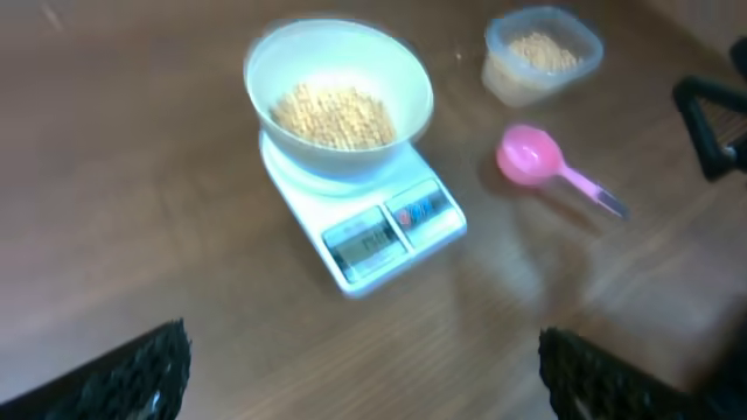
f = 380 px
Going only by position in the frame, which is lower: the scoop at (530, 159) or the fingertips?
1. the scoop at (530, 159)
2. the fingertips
2
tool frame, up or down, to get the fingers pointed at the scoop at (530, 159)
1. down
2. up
1
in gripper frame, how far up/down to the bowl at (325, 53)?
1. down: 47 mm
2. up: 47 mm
2
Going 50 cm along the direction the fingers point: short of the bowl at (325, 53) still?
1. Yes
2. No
2
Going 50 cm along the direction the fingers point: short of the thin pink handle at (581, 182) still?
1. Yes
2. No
2
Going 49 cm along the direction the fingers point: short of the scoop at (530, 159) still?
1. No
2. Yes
1
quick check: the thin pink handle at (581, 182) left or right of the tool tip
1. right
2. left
1
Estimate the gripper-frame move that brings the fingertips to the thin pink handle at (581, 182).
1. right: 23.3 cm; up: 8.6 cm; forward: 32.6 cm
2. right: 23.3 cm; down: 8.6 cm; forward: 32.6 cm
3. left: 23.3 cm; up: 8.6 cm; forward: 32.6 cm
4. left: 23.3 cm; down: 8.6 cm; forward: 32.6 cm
2
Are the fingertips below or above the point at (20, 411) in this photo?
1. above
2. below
1
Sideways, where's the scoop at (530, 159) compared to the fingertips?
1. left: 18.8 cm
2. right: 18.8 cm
2
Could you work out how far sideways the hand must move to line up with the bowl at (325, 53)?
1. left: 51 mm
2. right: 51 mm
1
